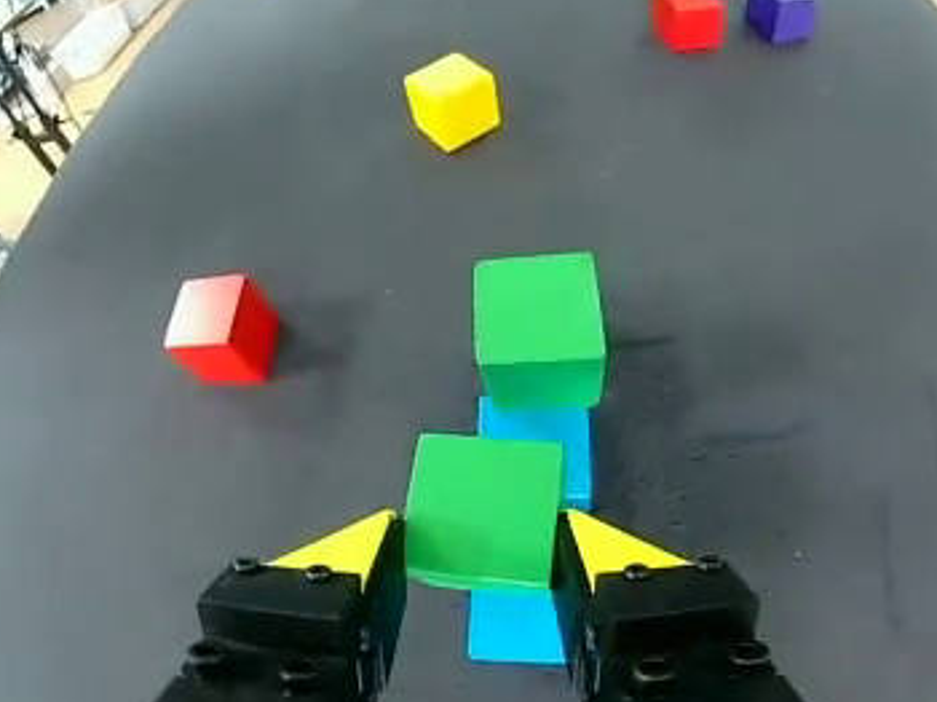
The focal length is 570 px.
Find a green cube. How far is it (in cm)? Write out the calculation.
Position in the image: (539, 304)
Opposite edges: (539, 258), (539, 405)
Size in pixels = 405 - 258 = 147 px
Real size ≈ 3.7 cm
Depth = focal length · real size / size in pixels = 570 · 3.7 / 147 = 14.3 cm
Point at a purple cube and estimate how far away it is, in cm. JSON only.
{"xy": [777, 9], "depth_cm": 26.1}
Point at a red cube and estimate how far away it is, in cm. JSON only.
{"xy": [223, 333], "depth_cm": 17.9}
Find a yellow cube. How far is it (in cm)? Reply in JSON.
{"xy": [456, 103], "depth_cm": 23.8}
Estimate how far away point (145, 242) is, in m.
0.254
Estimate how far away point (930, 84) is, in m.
0.251
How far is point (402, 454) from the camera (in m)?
0.181
